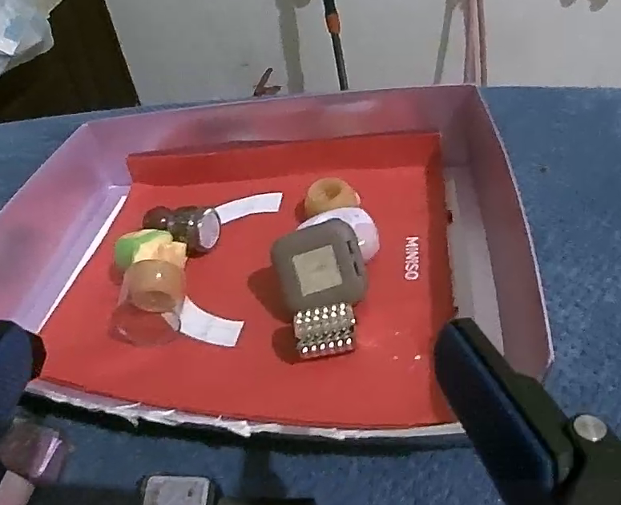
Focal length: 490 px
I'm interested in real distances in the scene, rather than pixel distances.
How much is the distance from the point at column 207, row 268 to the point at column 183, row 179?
Just about 10.3 cm.
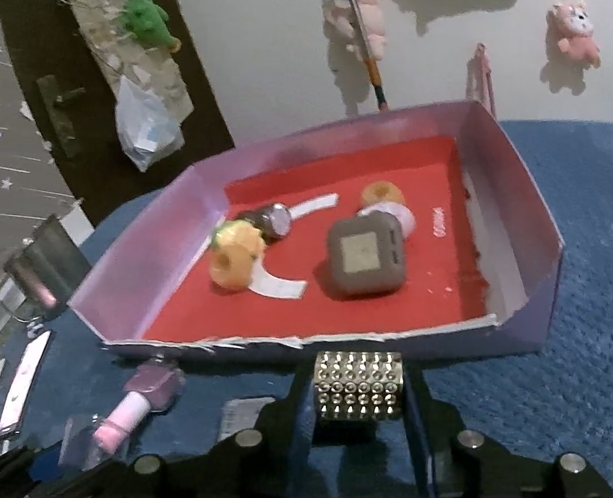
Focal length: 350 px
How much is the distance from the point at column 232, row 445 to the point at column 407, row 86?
Just about 131.0 cm.
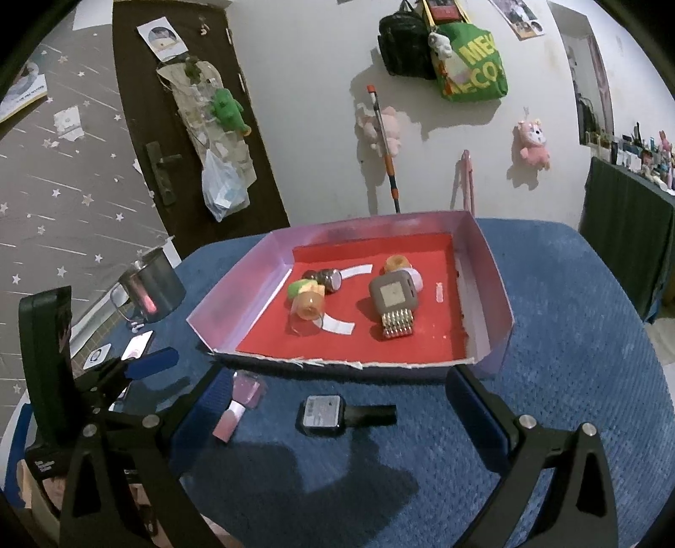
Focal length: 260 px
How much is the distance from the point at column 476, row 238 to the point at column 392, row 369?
Just about 19.4 cm.
